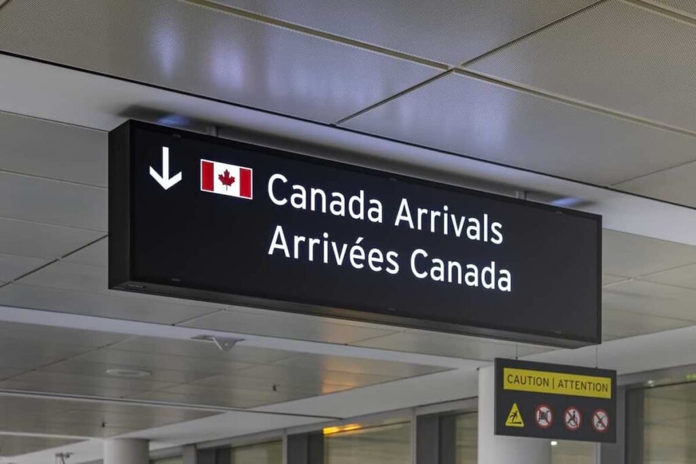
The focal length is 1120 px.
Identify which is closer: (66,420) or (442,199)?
(442,199)

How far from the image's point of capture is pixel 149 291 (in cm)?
328

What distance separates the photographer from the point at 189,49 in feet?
10.6

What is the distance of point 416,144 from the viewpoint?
4.04 metres

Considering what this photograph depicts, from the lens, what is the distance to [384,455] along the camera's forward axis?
12.5 metres

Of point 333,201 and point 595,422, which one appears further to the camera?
point 595,422

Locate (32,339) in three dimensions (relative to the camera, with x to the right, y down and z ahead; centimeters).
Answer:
(-220, 75, 785)

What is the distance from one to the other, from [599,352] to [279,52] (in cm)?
561

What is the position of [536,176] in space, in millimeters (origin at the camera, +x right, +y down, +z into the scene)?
(732, -216, 4363)

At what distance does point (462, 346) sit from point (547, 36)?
207 inches

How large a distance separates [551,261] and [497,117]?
57 cm

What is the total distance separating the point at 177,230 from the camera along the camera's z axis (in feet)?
10.8

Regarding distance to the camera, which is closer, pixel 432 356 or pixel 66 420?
pixel 432 356

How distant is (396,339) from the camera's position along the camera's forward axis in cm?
791

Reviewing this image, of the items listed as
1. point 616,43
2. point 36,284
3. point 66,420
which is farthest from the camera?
point 66,420

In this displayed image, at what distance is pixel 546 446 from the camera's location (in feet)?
30.7

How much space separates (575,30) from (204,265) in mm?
1258

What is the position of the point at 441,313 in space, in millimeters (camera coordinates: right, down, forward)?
(306, 267, 3678)

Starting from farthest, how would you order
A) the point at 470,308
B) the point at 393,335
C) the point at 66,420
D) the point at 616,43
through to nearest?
the point at 66,420
the point at 393,335
the point at 470,308
the point at 616,43

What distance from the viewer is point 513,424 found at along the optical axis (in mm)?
6598

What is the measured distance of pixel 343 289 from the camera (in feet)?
11.5

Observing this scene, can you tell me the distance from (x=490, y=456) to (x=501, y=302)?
552cm

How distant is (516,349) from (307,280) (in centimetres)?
520
